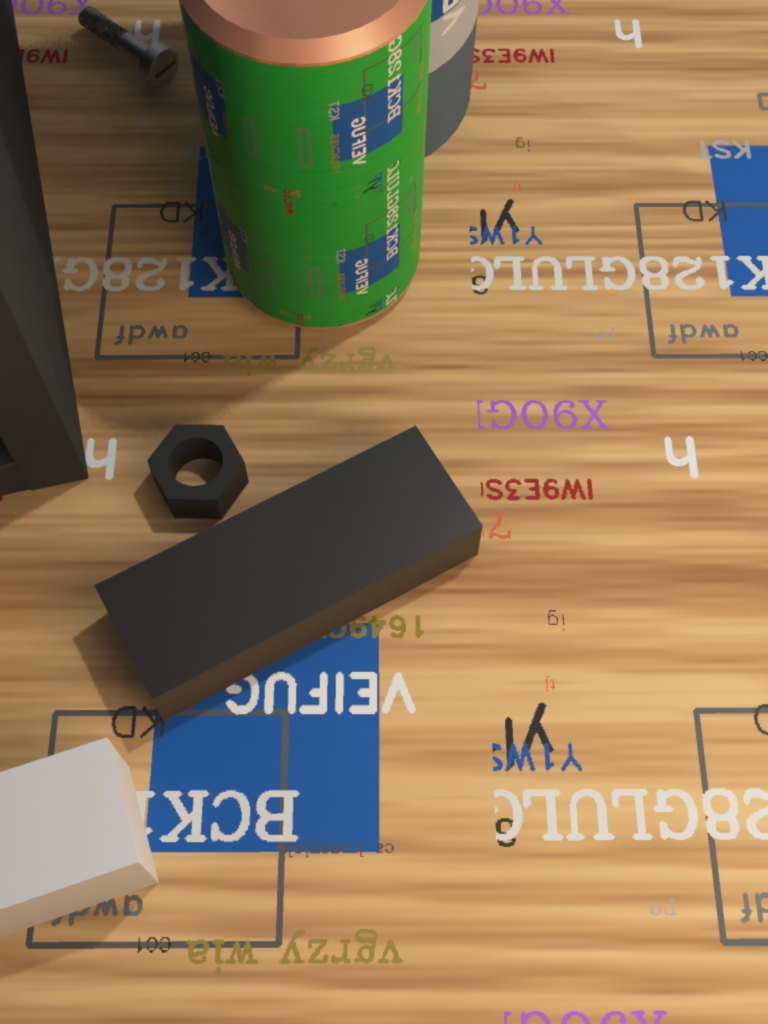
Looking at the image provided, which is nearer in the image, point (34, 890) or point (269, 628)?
point (34, 890)

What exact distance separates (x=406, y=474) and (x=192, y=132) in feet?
0.56

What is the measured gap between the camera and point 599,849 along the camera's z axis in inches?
13.15

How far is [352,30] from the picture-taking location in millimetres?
300

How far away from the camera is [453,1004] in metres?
0.32

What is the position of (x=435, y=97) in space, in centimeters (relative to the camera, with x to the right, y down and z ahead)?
(1.8, -14.1, 41.6)

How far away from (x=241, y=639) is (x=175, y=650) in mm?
18

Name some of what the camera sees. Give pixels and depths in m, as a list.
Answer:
- bolt (148,57): 0.442 m
- nut (187,450): 0.379 m

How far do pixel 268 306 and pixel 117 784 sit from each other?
6.50 inches

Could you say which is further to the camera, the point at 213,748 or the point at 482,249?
the point at 482,249

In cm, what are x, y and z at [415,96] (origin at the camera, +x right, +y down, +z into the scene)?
(0.9, -11.3, 33.3)

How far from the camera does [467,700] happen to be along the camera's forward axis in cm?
35.2

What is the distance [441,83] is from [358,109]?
10.6cm

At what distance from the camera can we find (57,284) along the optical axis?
41.5 cm

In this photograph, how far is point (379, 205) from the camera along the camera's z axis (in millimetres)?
357

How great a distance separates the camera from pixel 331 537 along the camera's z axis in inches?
13.84

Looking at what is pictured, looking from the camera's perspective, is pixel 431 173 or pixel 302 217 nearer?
pixel 302 217

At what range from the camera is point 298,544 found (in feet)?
1.15
